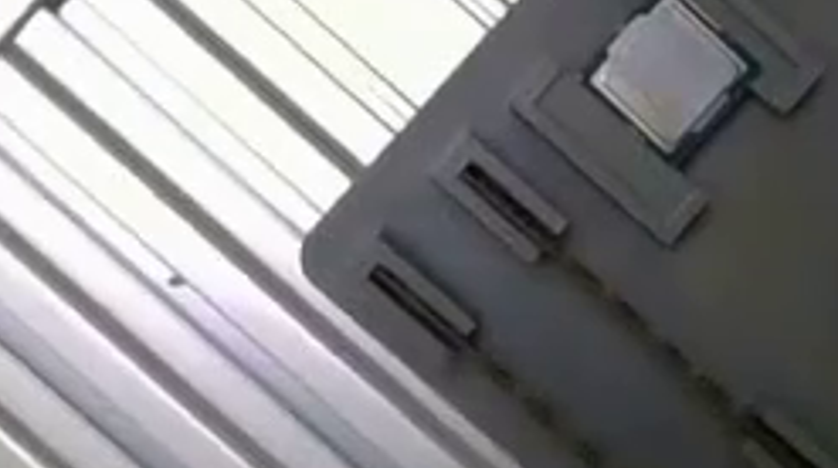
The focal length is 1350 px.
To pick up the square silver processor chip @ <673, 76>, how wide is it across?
about 3.5 cm
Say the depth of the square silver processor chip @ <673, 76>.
about 36.0 cm
